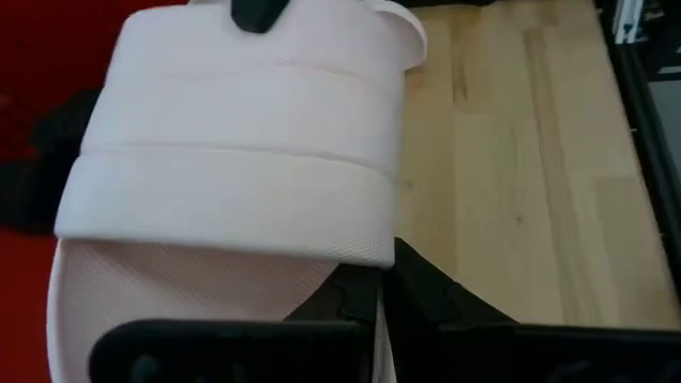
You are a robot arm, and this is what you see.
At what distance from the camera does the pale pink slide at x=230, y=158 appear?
Around 9.0 cm.

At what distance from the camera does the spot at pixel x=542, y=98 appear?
Around 41.1 cm.

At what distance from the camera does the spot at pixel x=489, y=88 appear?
Around 43.5 cm.

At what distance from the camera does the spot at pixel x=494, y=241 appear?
Around 35.1 cm.

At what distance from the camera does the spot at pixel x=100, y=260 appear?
Around 9.7 cm.

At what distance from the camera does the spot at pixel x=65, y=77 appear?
Around 52.6 cm.

